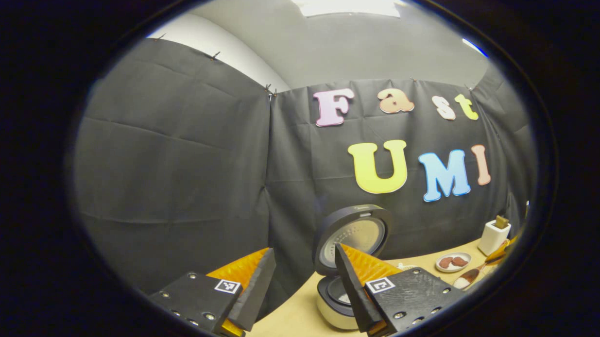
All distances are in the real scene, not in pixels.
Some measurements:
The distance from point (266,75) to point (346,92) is 188.6 cm.
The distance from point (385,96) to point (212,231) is 144.4 cm.
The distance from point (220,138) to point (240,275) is 80.5 cm.
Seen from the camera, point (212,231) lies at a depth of 57.2 cm.
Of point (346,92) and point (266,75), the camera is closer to point (346,92).
